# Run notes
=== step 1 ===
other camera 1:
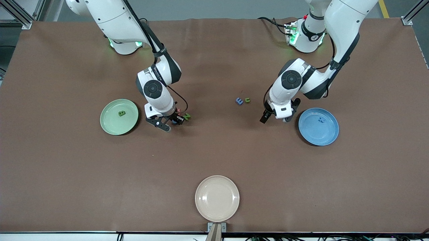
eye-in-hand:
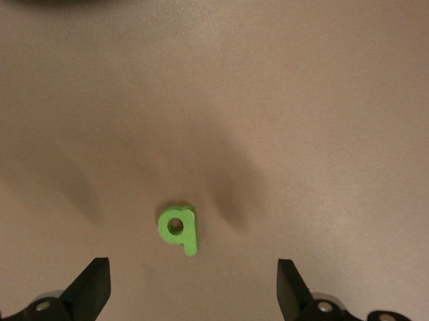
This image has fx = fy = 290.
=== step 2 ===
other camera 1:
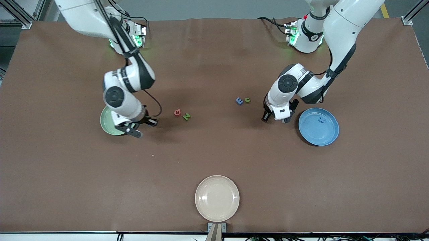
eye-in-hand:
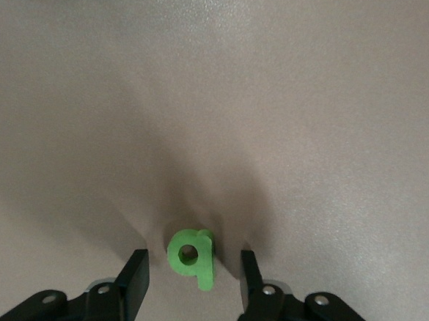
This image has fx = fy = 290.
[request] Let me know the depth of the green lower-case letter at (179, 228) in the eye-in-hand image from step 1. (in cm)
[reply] 18.8 centimetres
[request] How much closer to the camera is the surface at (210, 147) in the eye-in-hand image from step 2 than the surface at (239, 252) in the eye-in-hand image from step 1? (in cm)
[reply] 4.6 centimetres
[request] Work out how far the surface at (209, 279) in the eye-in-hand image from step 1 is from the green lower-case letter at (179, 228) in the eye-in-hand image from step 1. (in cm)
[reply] 4.2 centimetres
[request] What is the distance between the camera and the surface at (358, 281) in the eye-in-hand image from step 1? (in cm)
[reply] 19.2 centimetres
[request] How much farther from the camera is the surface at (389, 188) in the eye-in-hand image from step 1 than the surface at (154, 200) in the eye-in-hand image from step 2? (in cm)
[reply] 3.0 centimetres
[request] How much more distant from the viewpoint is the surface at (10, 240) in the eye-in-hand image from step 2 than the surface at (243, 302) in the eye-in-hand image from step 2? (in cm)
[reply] 2.2 centimetres
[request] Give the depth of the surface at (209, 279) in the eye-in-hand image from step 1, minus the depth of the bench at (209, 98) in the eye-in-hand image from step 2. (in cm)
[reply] 5.4 centimetres
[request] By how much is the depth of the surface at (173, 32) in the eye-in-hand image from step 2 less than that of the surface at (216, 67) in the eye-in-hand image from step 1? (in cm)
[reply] 3.3 centimetres
